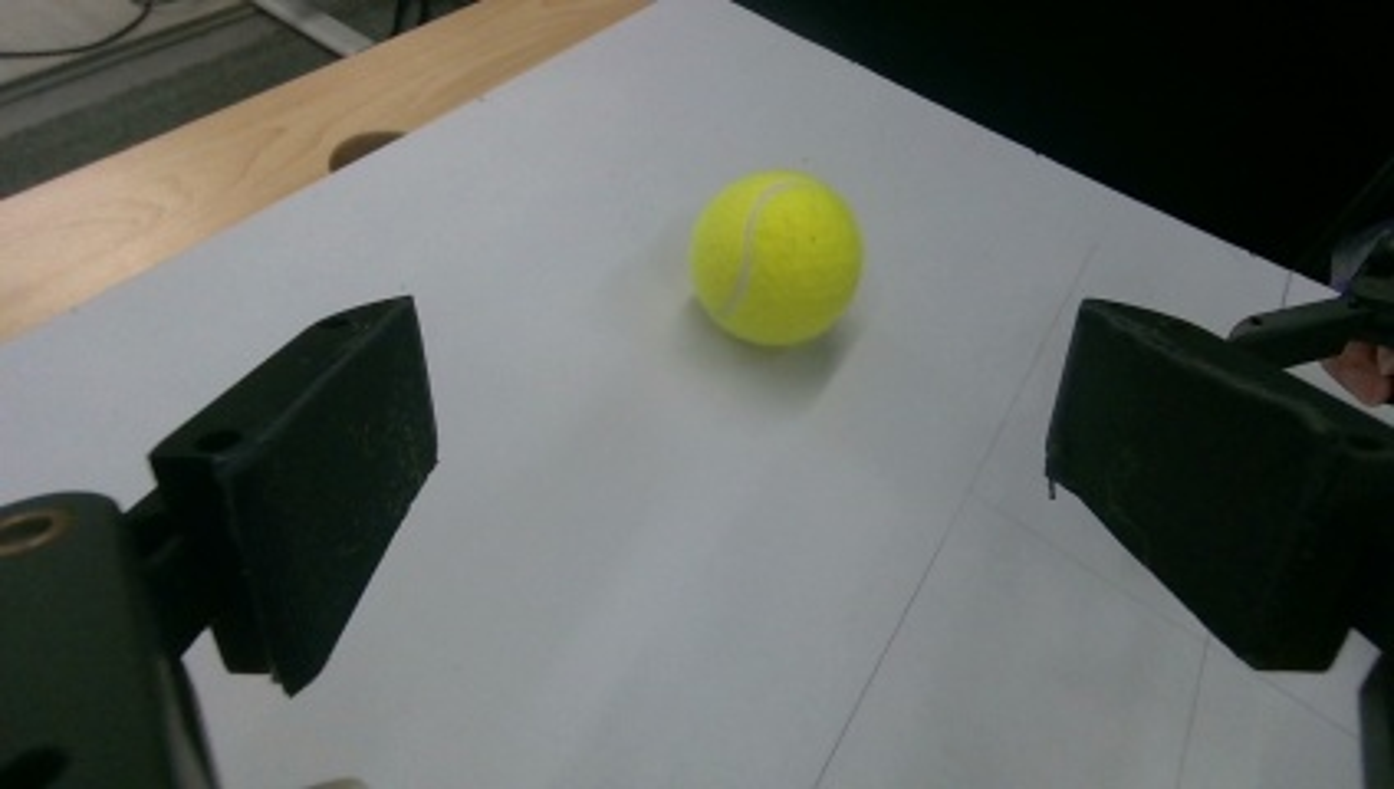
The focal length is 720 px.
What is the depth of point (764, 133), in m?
0.391
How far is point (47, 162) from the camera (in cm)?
121.0
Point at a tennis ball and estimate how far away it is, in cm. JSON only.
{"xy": [777, 238], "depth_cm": 24.9}
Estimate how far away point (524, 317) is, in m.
0.287
